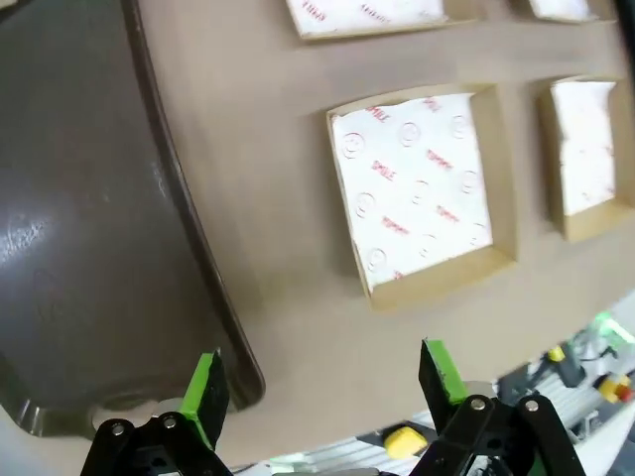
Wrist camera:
Depth order question: does the surface at column 550, row 418 come after the surface at column 288, row 403 going away from the camera?
Options: No | Yes
No
What's the z-distance of the surface at column 342, row 450 from the camera?
Options: 779 millimeters | 517 millimeters
517 millimeters
Is the surface at column 603, row 335 at a shallower depth than the surface at column 270, row 314?
Options: Yes | No
No
Tell me how far it is between the surface at column 550, row 418 and the surface at column 226, row 91.
Options: 243 millimeters | 716 millimeters | 417 millimeters
243 millimeters
If I'm looking through this camera, how far away is the surface at column 374, row 131?
Options: 476 millimeters | 237 millimeters | 118 millimeters | 955 millimeters
237 millimeters
